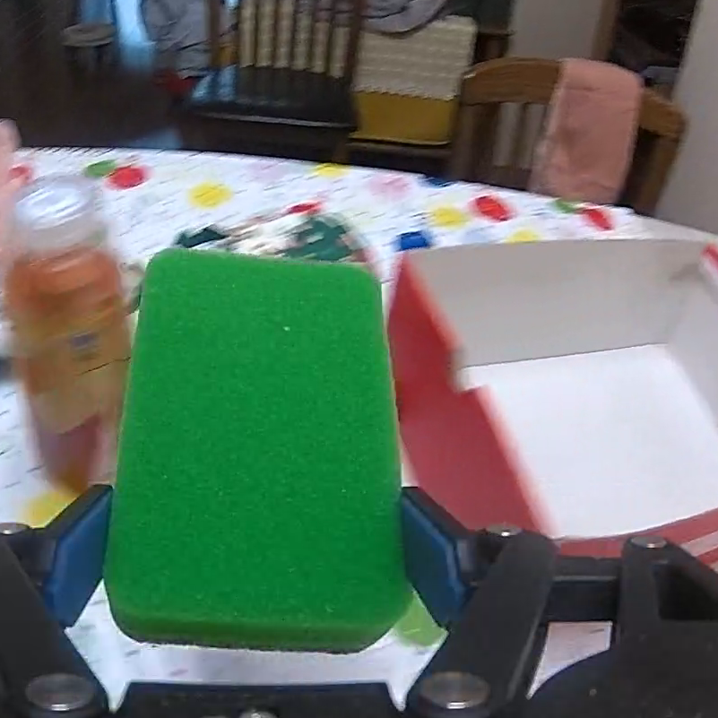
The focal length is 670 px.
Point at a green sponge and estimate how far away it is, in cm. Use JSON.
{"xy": [262, 441], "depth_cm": 14.2}
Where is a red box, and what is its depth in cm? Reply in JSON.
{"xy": [463, 423], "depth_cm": 32.6}
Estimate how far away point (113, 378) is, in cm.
32.4
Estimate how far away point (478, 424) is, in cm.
30.9
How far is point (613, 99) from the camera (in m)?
0.972
